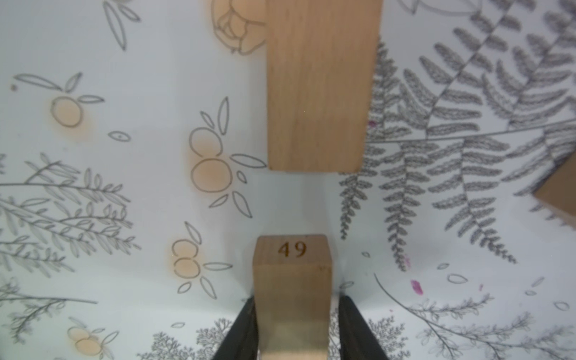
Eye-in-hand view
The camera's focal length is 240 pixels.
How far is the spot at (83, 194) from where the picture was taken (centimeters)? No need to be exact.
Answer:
Roughly 8 centimeters.
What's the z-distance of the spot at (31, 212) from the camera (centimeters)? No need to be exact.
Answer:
Roughly 8 centimeters.
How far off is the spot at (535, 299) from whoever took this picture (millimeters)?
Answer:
Roughly 99 millimeters.
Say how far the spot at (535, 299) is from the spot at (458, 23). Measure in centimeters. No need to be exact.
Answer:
Roughly 11 centimeters.
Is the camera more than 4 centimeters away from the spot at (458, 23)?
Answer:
Yes.
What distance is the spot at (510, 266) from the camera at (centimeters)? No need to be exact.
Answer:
Roughly 9 centimeters.
